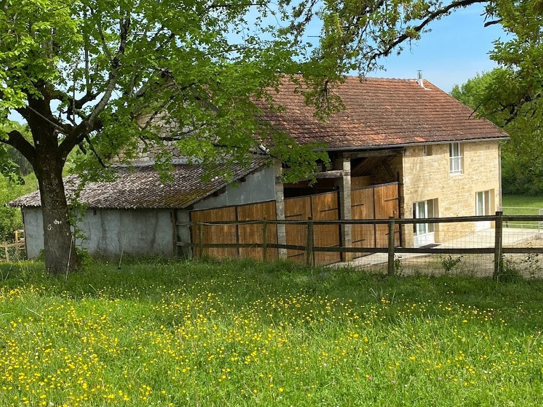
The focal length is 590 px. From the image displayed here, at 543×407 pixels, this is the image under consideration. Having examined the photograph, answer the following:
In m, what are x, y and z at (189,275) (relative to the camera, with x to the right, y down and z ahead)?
(-1.78, 1.56, 12.84)

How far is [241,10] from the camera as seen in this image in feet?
49.4

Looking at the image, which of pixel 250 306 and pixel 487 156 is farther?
pixel 487 156

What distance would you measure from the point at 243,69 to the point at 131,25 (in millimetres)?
2702

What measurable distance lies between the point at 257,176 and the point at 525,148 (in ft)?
25.5

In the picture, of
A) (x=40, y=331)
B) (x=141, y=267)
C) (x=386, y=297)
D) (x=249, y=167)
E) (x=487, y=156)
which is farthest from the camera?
(x=487, y=156)

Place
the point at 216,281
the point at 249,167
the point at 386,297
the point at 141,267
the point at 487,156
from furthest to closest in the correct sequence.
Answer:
1. the point at 487,156
2. the point at 249,167
3. the point at 141,267
4. the point at 216,281
5. the point at 386,297

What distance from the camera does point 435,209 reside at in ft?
83.6

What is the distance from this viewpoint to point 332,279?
39.0 ft

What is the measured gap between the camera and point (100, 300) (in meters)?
10.2

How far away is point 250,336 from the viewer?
7.45m

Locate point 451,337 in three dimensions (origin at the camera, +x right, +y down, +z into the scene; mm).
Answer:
(2229, 1668, 7224)

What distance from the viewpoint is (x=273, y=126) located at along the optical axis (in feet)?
55.8

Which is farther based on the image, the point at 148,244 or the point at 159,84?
the point at 148,244

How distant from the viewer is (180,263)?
1533cm

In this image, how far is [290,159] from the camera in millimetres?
15433

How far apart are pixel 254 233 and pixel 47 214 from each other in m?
6.06

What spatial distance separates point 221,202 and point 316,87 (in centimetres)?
476

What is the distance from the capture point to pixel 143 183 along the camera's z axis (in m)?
20.2

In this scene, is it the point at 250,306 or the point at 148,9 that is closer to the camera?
the point at 250,306

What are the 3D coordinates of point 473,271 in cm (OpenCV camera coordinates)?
(441, 148, 1271)

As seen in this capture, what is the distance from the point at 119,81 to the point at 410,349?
9299 mm

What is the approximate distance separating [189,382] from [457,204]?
74.7 ft
